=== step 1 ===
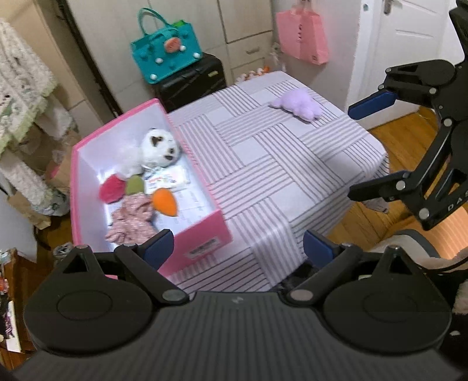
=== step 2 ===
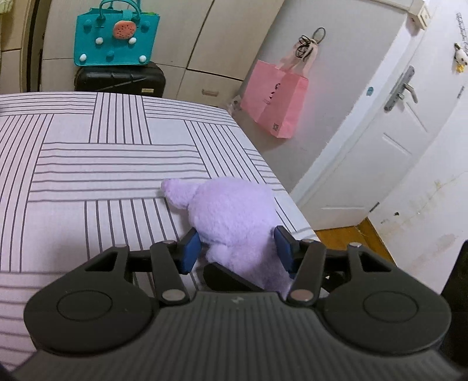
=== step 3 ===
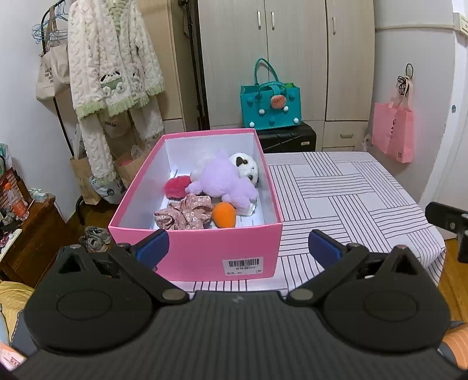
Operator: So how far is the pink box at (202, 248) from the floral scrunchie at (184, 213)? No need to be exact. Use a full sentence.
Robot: The distance separating the pink box at (202, 248) and the floral scrunchie at (184, 213) is roughly 94 millimeters.
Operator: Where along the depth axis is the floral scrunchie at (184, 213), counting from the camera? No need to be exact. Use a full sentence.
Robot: In camera coordinates, the floral scrunchie at (184, 213) has a depth of 318 millimeters.
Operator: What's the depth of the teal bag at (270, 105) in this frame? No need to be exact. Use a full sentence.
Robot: The teal bag at (270, 105) has a depth from the camera of 1001 millimeters.
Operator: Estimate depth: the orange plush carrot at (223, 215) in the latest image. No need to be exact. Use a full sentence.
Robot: The camera sees the orange plush carrot at (223, 215) in the latest image at a depth of 351 millimeters.
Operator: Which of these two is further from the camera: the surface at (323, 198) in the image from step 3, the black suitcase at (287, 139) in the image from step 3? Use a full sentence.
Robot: Out of the surface at (323, 198) in the image from step 3 and the black suitcase at (287, 139) in the image from step 3, the one further from the camera is the black suitcase at (287, 139) in the image from step 3.
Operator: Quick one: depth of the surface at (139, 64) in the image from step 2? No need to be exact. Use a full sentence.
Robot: The camera's distance to the surface at (139, 64) in the image from step 2 comes out to 661 millimeters.
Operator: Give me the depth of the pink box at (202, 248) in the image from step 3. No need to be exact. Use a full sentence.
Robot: The pink box at (202, 248) in the image from step 3 is at a depth of 236 millimeters.
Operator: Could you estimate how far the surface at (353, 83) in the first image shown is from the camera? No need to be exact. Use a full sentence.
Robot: In camera coordinates, the surface at (353, 83) in the first image shown has a depth of 880 millimeters.
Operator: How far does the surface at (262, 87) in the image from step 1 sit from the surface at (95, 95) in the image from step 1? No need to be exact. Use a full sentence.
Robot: The surface at (95, 95) in the image from step 1 and the surface at (262, 87) in the image from step 1 are 1097 millimeters apart.
